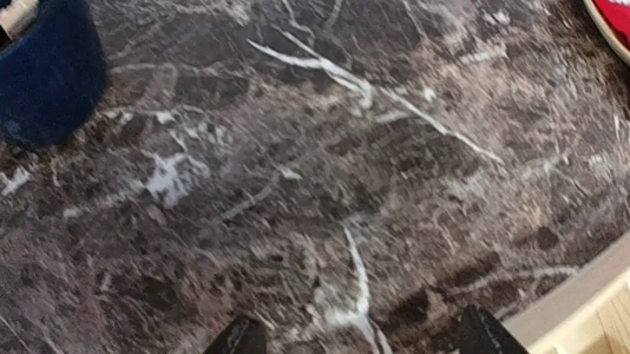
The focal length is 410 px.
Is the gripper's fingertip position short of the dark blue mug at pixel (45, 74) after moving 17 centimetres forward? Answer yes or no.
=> no
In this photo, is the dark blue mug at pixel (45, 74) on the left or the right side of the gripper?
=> left
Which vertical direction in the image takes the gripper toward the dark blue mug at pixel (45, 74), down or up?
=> up
